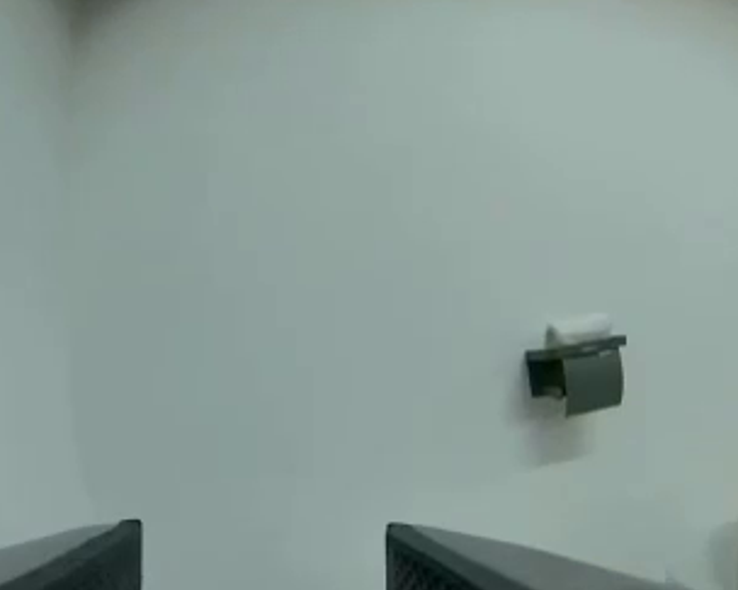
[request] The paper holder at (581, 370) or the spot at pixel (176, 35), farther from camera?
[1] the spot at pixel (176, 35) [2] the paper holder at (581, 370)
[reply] 1
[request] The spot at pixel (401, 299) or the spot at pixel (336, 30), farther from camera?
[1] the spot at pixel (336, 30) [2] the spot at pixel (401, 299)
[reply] 1
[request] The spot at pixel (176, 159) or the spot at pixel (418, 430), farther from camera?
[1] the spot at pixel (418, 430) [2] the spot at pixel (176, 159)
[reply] 2
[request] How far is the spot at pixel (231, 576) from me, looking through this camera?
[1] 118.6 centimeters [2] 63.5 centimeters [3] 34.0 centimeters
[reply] 2
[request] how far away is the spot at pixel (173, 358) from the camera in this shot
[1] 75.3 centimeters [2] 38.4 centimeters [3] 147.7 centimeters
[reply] 1
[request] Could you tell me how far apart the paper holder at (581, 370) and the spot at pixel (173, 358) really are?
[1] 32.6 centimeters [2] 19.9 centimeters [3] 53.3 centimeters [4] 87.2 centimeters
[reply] 4
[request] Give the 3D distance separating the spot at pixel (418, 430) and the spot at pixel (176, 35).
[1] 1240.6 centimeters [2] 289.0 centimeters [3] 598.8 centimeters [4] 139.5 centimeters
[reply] 4
